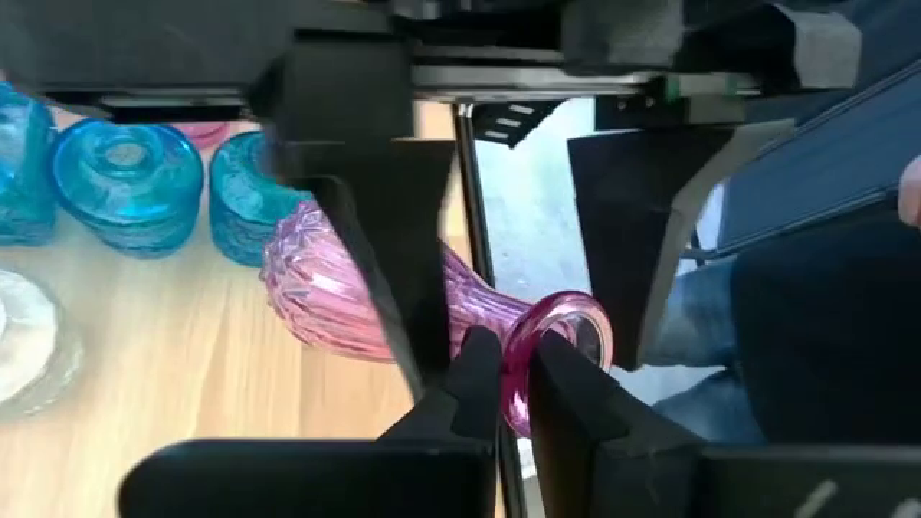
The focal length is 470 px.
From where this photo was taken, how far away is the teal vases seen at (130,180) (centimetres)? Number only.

23.7

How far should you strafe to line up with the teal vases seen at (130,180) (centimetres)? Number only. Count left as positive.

18.3

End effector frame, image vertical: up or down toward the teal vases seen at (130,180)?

up

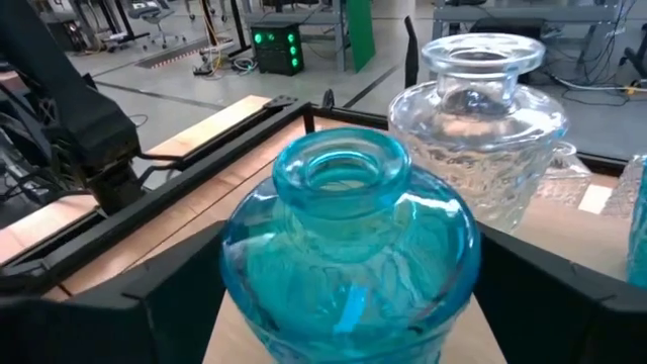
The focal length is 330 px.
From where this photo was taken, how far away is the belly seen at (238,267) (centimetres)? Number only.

8.1

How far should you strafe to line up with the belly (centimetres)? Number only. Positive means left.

3.1

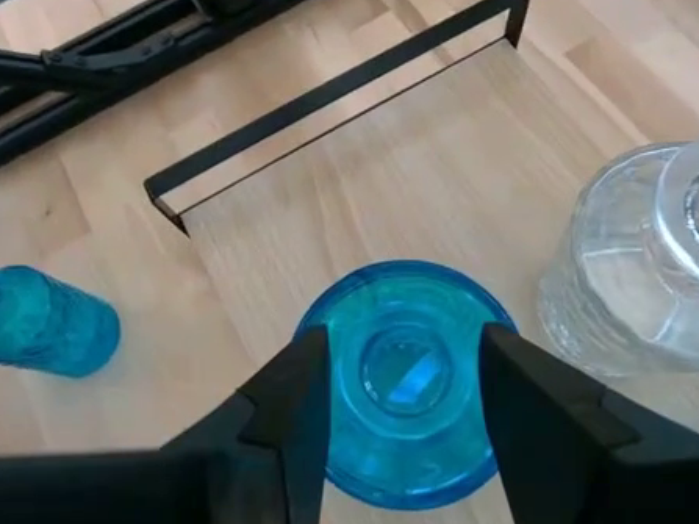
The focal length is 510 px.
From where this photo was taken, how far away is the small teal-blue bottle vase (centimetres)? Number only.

30.8

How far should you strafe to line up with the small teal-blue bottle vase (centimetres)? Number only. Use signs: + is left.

21.3

